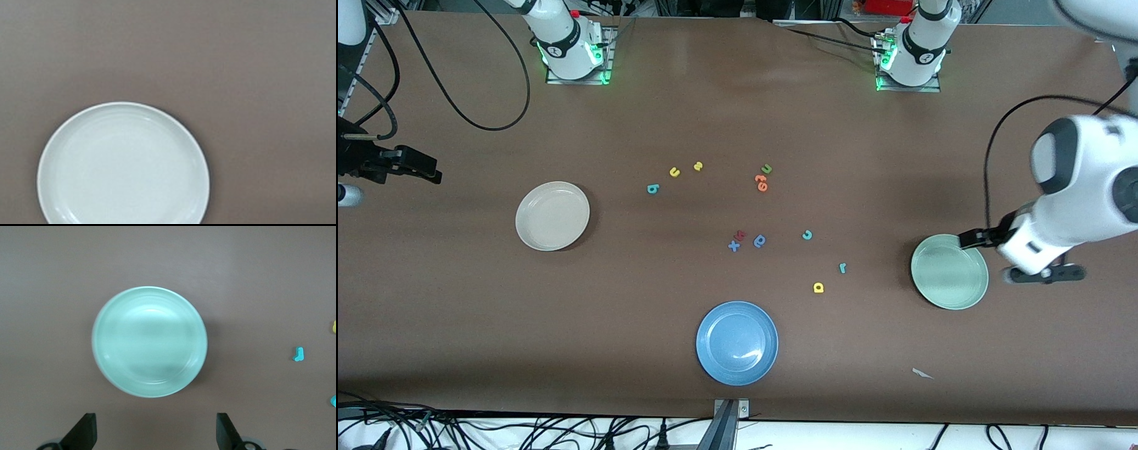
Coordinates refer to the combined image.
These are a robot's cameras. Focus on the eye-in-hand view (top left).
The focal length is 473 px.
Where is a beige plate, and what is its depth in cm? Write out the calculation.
Position in the image: (123, 182)
Edge pixels: (37, 184), (210, 184)
Size in the image = 210 − 37 = 173 px
True size ≈ 20.1 cm
Depth = focal length × true size ÷ size in the image = 473 × 20.1 ÷ 173 = 55.0 cm
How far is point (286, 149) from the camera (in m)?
0.56
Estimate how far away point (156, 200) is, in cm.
57.1
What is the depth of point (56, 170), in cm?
55.8
